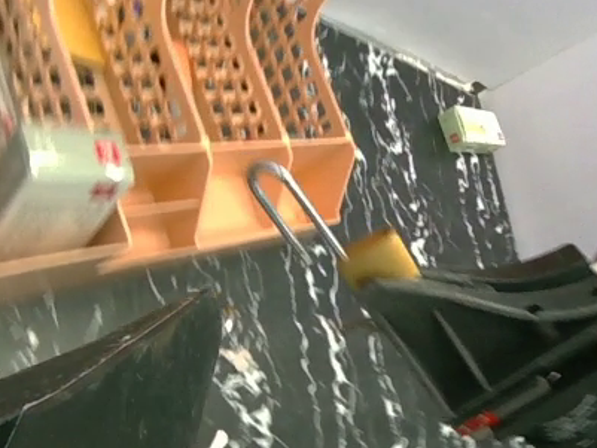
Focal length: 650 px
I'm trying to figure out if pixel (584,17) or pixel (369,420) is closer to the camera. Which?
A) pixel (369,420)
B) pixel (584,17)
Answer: A
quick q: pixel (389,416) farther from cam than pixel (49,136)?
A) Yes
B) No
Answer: A
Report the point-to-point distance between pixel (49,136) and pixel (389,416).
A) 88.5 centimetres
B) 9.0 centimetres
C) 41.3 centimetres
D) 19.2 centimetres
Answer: C
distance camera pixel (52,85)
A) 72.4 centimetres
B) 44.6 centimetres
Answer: B
